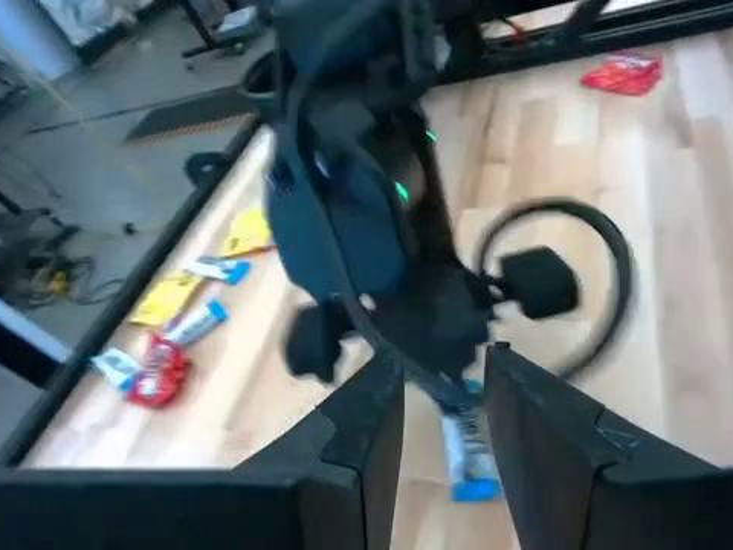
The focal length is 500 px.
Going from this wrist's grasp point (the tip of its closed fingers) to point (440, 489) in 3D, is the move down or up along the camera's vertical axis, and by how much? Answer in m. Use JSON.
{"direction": "down", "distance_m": 0.128}

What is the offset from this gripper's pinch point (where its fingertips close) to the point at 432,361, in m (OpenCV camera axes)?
(0.016, 0.023, 0.138)

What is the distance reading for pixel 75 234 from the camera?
2939 mm

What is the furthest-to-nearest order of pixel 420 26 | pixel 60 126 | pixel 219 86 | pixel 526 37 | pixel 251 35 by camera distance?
pixel 60 126, pixel 251 35, pixel 219 86, pixel 526 37, pixel 420 26

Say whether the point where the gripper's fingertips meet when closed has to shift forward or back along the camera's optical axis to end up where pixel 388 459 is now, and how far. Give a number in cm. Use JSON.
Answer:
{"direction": "back", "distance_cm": 3.1}

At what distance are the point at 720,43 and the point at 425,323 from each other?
1.850ft

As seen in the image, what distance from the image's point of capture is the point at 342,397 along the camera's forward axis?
7.9cm

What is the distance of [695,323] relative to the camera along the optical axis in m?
0.341

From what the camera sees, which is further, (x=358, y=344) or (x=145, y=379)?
(x=145, y=379)

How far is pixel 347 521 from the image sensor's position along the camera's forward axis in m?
0.050

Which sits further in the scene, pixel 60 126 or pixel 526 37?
pixel 60 126

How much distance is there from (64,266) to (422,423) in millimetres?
2846

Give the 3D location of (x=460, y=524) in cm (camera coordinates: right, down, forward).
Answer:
(6.1, 16.3, 31.6)

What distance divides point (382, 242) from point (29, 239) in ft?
11.261

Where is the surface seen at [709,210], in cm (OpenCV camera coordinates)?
(29.2, -5.5, 40.0)

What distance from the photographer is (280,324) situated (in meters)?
0.511

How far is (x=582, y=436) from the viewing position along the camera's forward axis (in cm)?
6.4

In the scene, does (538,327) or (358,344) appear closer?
(538,327)

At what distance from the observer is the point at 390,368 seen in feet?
0.305

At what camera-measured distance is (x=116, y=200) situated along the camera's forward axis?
9.952 ft

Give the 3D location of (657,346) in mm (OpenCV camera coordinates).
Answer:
(210, 51, 341)

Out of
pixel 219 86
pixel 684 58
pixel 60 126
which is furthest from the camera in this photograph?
pixel 60 126

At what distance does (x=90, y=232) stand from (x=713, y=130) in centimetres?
307.1

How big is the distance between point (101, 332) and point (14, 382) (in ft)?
6.583

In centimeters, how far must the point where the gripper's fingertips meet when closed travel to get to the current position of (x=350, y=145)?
11.7

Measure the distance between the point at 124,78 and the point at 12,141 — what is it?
3.603 ft

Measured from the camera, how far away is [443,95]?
698 millimetres
